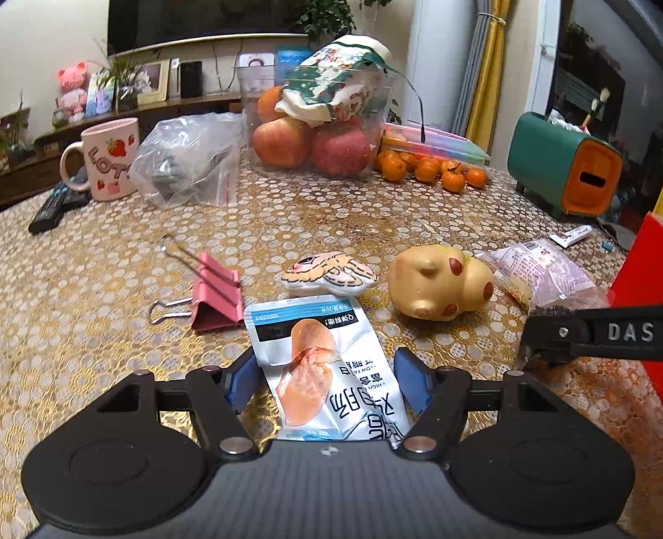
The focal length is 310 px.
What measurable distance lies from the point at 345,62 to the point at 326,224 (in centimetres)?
23.9

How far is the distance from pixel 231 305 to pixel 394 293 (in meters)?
0.099

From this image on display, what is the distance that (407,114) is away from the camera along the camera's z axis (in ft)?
4.893

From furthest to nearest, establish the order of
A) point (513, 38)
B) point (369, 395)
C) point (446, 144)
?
point (513, 38) > point (446, 144) > point (369, 395)

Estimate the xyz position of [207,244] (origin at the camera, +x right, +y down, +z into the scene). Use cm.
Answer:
(-10.6, -2.2, 25.5)

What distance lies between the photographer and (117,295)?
0.636 feet

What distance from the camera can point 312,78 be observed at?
35.5cm

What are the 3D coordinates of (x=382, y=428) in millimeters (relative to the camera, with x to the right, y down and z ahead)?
(23, 70, 124)

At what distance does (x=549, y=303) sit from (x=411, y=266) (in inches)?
4.38

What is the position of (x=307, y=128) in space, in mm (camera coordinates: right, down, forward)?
(-30, -179, 370)

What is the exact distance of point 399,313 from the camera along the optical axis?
0.675 feet

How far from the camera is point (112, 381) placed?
138 mm

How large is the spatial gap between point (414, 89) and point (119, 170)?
4.973ft

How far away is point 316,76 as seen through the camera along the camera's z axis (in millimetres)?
355

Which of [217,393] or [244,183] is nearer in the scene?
[217,393]

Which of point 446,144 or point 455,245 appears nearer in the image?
point 455,245

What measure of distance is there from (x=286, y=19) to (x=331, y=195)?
1.552 meters

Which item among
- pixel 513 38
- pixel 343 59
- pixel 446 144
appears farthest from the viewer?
pixel 513 38

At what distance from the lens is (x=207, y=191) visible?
12.28 inches

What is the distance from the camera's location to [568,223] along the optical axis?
1.290 feet

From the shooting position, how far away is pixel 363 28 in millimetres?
1306

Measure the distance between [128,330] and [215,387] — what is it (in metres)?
0.129

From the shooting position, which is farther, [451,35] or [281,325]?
[451,35]
